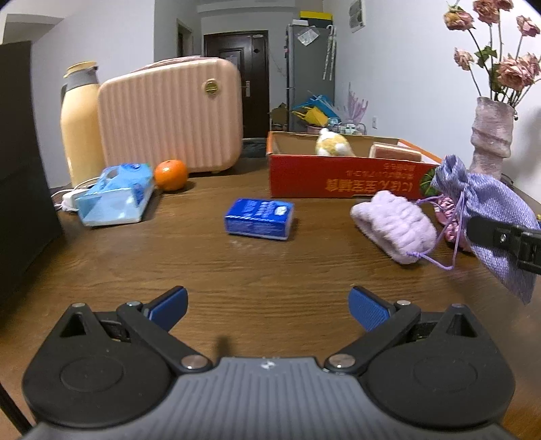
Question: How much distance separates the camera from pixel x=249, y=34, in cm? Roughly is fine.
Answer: Approximately 358 cm.

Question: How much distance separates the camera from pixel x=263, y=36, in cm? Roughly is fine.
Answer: Approximately 361 cm.

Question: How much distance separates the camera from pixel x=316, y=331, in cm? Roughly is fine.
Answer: Approximately 18 cm.

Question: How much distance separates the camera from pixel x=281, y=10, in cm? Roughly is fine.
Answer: Approximately 328 cm.

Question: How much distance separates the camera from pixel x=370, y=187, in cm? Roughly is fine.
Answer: Approximately 38 cm.

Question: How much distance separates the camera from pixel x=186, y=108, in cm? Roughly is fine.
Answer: Approximately 42 cm.

